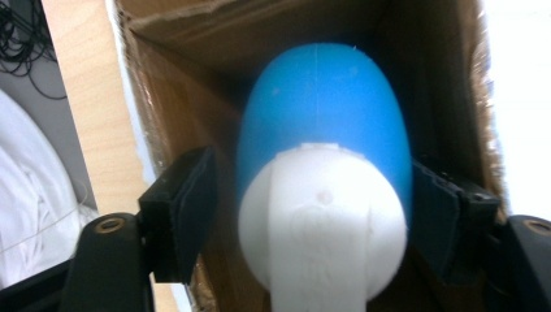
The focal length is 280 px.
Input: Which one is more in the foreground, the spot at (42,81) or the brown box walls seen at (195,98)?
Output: The closer one is the brown box walls seen at (195,98).
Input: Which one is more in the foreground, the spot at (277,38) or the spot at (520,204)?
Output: The closer one is the spot at (277,38).
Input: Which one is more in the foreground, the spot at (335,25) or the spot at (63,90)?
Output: The closer one is the spot at (335,25).
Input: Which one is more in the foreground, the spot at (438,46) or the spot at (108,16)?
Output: The closer one is the spot at (438,46).
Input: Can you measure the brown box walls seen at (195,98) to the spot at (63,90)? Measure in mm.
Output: That's roughly 1158 mm.
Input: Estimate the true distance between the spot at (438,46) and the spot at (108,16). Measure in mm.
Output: Close to 305 mm.
